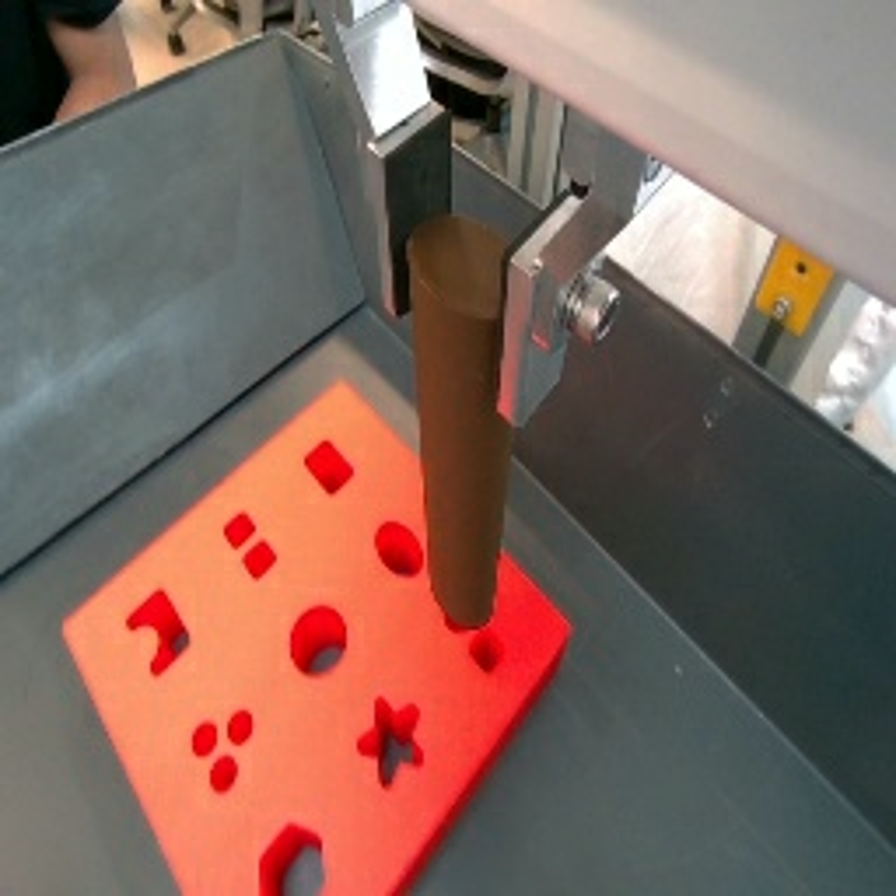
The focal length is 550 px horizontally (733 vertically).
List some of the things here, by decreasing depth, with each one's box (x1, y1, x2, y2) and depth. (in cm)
gray metal bin: [0, 35, 896, 896], 47.1 cm
red shape sorter board: [63, 385, 570, 896], 32.4 cm
yellow metal bracket: [756, 238, 833, 336], 32.1 cm

